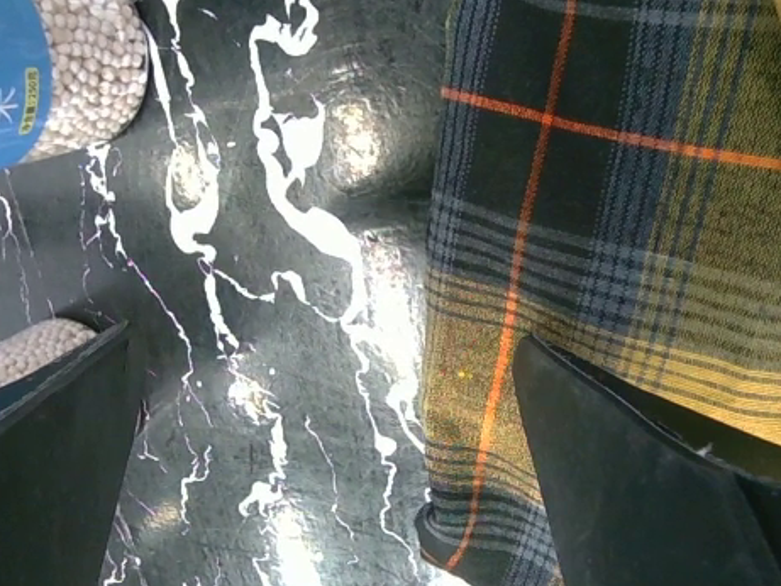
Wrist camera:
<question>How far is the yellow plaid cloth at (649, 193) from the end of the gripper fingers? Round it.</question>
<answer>7 cm</answer>
